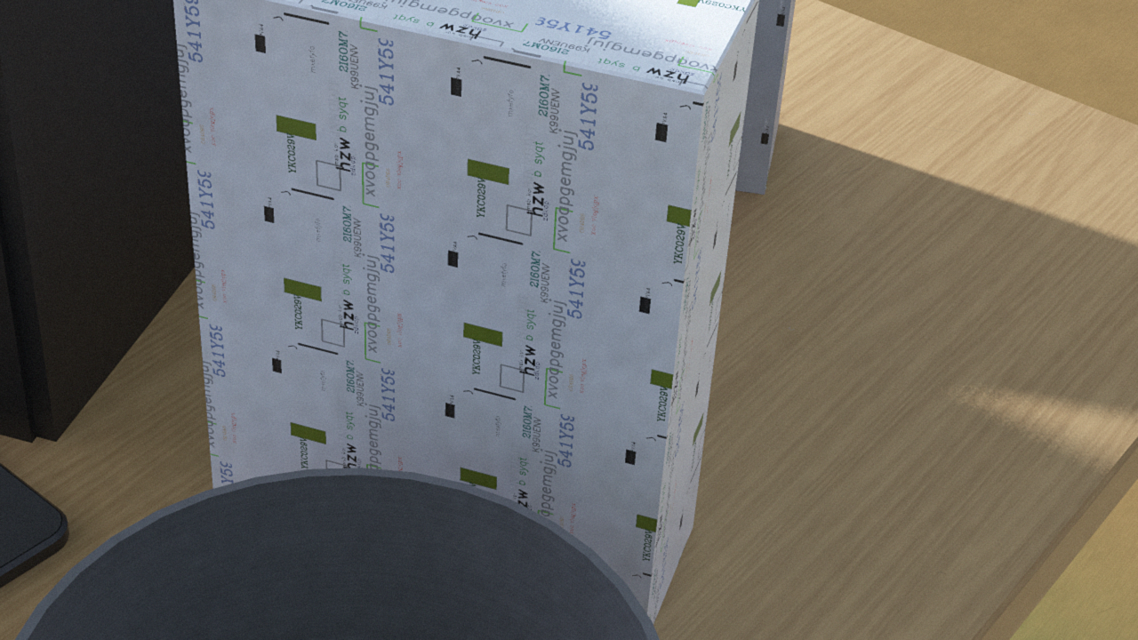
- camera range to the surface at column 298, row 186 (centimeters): 57
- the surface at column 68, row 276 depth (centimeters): 68
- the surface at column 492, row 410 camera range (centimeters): 60
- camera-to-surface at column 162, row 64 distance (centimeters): 72
